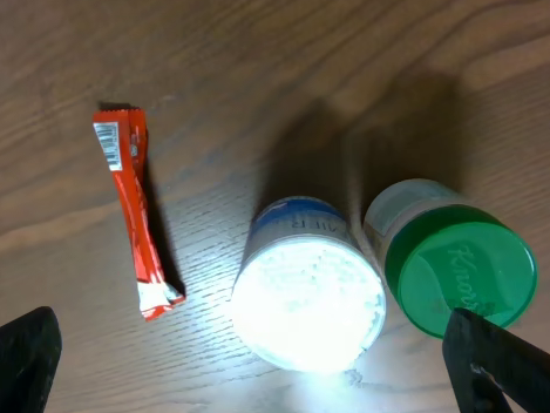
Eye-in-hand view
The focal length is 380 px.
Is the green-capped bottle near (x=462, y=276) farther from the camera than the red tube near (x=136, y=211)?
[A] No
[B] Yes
[A]
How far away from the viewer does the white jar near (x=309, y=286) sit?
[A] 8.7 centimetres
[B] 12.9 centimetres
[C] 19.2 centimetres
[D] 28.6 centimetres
[C]
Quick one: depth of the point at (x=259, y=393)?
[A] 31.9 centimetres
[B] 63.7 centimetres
[A]
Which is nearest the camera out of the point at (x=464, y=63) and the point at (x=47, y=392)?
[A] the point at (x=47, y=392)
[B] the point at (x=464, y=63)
[A]
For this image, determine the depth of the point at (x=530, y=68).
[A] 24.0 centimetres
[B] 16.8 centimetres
[A]
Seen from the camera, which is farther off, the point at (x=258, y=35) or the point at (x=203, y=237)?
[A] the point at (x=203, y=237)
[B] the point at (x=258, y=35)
[A]
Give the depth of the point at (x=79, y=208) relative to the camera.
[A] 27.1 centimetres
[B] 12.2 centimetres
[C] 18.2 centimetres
[A]
